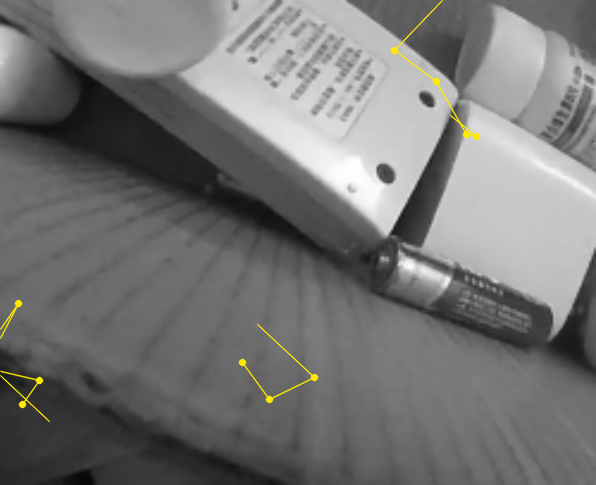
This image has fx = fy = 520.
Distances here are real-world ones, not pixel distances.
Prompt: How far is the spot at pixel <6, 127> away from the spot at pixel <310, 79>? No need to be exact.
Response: 7 centimetres

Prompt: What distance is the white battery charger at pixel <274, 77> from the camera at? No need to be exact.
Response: 9 centimetres

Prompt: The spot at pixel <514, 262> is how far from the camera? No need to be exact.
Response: 10 centimetres

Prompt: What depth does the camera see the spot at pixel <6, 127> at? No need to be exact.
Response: 10 centimetres

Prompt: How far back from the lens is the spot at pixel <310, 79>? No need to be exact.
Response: 10 centimetres

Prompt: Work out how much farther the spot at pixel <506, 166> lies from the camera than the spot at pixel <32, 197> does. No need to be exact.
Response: 5 centimetres

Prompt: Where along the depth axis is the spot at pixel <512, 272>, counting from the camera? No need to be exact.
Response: 10 centimetres

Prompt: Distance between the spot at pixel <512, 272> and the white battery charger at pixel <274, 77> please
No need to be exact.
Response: 6 centimetres

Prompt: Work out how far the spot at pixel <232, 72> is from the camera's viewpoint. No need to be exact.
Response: 9 centimetres

